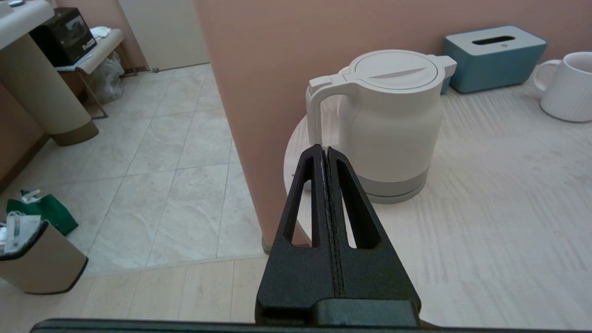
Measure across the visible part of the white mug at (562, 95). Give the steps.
Actual size: about 10.6 cm
Edge pixels: (562, 60), (562, 119)
Apparent size = 119 - 60 = 59 px
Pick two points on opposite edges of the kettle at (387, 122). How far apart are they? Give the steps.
Actual size: about 17.8 cm
Edge pixels: (306, 101), (437, 136)
Apparent size = sqrt((437 - 306)^2 + (136 - 101)^2) = 136 px
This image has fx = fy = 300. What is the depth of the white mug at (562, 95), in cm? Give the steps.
Depth = focal length * actual size / apparent size = 300 * 10.6 / 59 = 53.9 cm
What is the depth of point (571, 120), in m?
0.557
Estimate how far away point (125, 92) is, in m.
2.345
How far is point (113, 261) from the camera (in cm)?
128.9
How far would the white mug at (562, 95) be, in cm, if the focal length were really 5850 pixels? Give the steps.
Depth = focal length * actual size / apparent size = 5850 * 10.6 / 59 = 1051.0 cm
